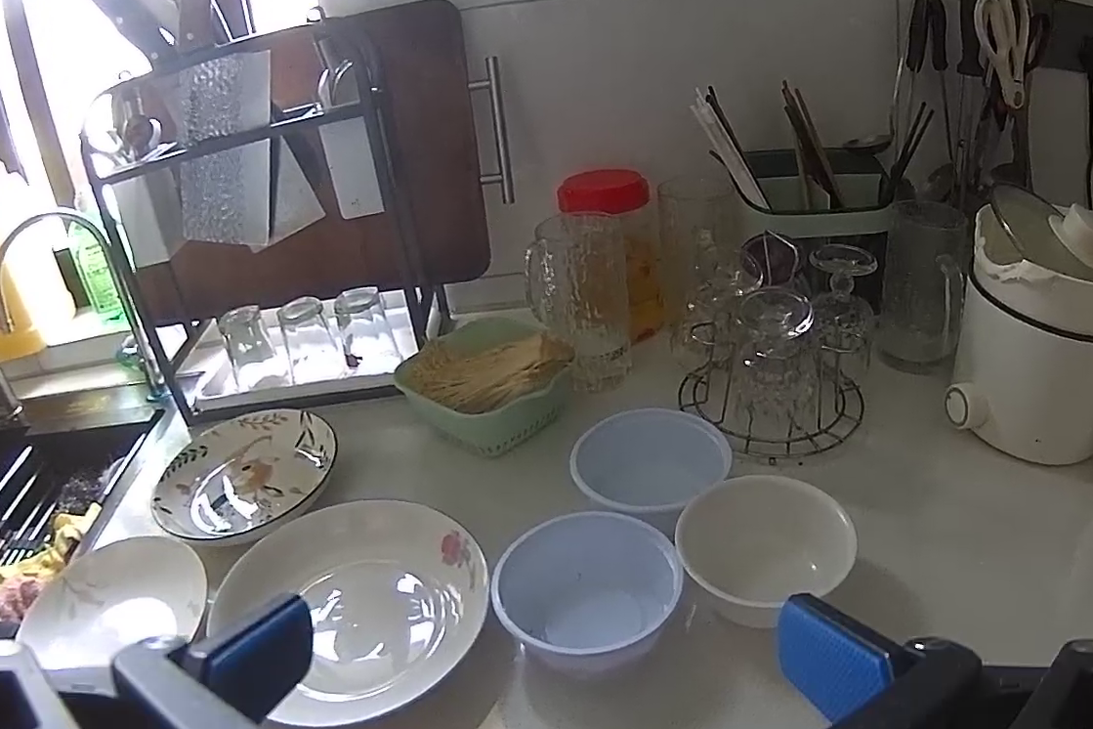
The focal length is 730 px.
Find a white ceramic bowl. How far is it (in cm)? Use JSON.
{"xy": [755, 539], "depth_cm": 48.5}
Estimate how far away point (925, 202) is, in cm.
60.3
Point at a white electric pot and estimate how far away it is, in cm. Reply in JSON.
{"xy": [1031, 390], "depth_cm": 47.9}
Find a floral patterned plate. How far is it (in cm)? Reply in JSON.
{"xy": [391, 579], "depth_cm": 50.3}
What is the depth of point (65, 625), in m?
0.477
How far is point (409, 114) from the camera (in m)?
0.651
